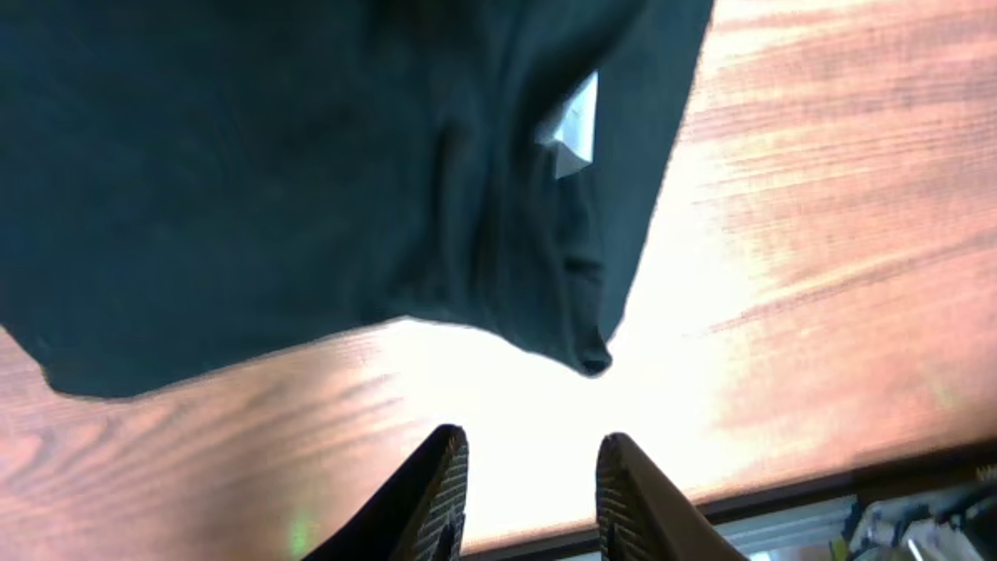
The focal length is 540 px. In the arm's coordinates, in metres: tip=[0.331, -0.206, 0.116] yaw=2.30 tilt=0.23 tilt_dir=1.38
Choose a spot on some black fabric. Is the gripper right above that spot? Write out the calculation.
Black fabric: at (279, 186)
Where the gripper would land: (485, 156)
Error right in the picture ≈ -0.073 m
Error up in the picture ≈ -0.008 m
Picture right, in the arm's axes = (cos(yaw), sin(yaw)) = (cos(2.30), sin(2.30)) = (-0.666, 0.746)
Picture up, in the arm's axes = (-sin(yaw), cos(yaw)) = (-0.746, -0.666)
Move = error right · picture right + error up · picture up = -0.073 · (-0.666, 0.746) + (-0.008) · (-0.746, -0.666) = (0.055, -0.049) m
New position = tip + move = (0.331, -0.206) + (0.055, -0.049) = (0.386, -0.255) m
Distance to move = √(0.055² + (-0.049)²) = 0.074 m
Lined up (within 0.02 m)? 0.074 ≥ 0.02, so no
